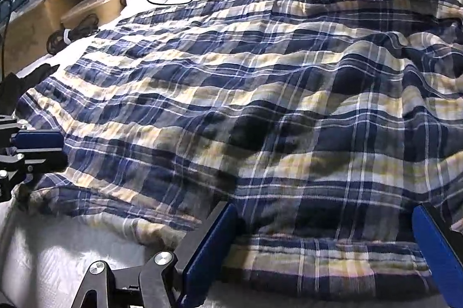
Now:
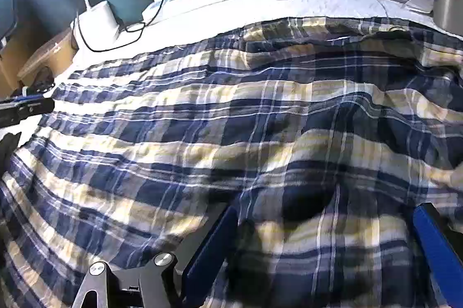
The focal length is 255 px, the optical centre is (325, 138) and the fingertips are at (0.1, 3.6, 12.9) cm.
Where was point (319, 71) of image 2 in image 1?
[360, 22]
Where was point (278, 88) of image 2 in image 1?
[332, 26]
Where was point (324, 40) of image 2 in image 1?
out of view
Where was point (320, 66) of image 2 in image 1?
[362, 17]
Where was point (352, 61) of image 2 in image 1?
[385, 16]
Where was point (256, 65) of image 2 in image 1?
[311, 13]
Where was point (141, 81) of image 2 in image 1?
[205, 22]
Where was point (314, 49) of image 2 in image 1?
[357, 5]
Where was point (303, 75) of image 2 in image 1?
[349, 23]
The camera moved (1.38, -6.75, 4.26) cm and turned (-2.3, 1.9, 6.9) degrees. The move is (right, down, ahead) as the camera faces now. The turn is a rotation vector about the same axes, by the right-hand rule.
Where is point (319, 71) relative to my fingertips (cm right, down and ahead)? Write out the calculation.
In image 1: (360, 22)
Lens distortion: too large to triangulate
Depth ≈ 14.5 cm
Right of the camera = (x - centre x) * depth / focal length = (319 - 325) * 14.5 / 255 = -0.3 cm
Down from the camera = (y - centre y) * depth / focal length = (71 - 138) * 14.5 / 255 = -3.8 cm
Offset = (right, down, depth) - fingertips = (-0.3, -3.8, 14.5) - (0.1, 3.6, 12.9) = (-0.4, -7.4, 1.6) cm
Between the fingers? no
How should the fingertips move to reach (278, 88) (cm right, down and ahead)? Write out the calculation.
In image 1: (332, 26)
Lens distortion: too large to triangulate
Depth ≈ 14.3 cm
Right of the camera = (x - centre x) * depth / focal length = (278 - 325) * 14.3 / 255 = -2.6 cm
Down from the camera = (y - centre y) * depth / focal length = (88 - 138) * 14.3 / 255 = -2.8 cm
Offset = (right, down, depth) - fingertips = (-2.6, -2.8, 14.3) - (0.1, 3.6, 12.9) = (-2.7, -6.4, 1.4) cm
Between the fingers? no
